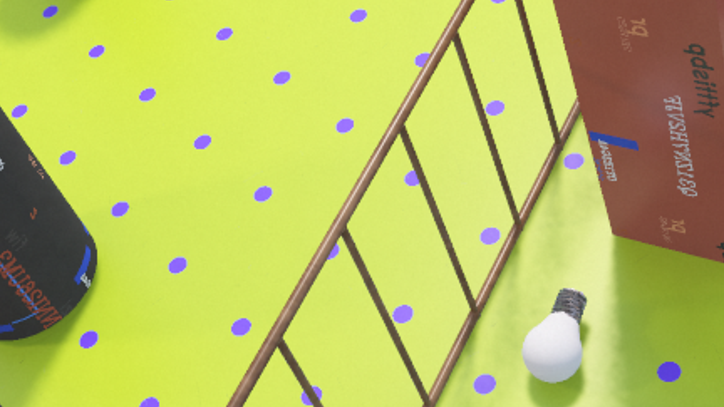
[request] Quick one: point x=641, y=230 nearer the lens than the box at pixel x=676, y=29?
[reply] no
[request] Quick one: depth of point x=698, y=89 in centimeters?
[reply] approximately 57.1 centimetres
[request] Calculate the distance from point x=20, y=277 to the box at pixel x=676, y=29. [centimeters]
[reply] approximately 34.6 centimetres
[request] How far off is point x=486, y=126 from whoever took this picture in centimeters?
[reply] approximately 64.6 centimetres
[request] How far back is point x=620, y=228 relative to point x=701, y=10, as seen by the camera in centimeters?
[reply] approximately 14.9 centimetres
